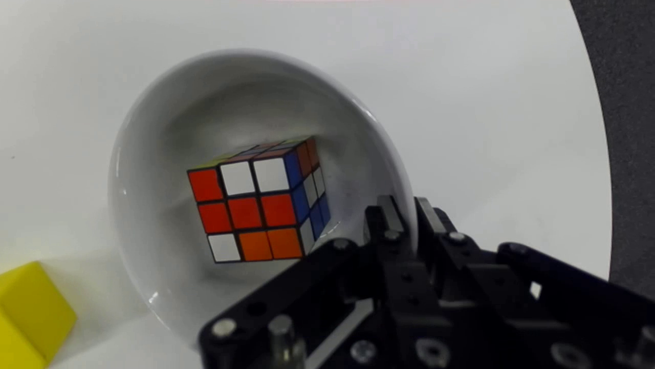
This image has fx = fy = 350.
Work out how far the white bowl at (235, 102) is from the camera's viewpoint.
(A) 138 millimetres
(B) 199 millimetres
(B) 199 millimetres
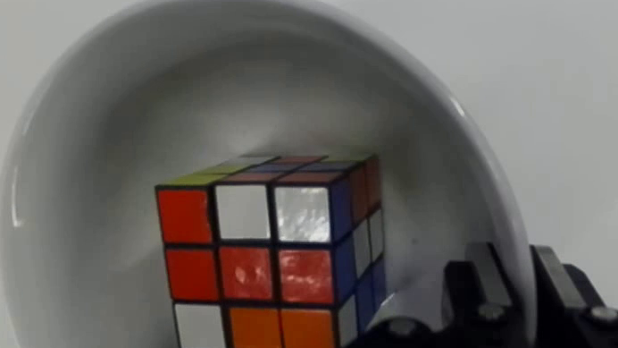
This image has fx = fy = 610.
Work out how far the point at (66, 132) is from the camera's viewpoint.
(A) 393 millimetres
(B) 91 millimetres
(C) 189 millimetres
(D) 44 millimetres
(C) 189 millimetres
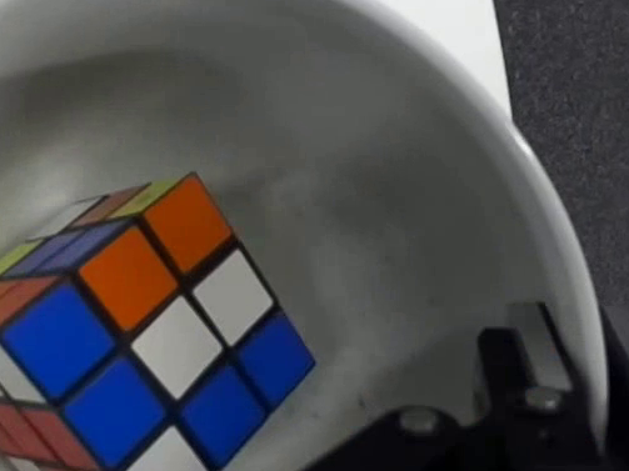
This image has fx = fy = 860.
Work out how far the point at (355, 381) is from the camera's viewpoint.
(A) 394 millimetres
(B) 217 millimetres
(B) 217 millimetres
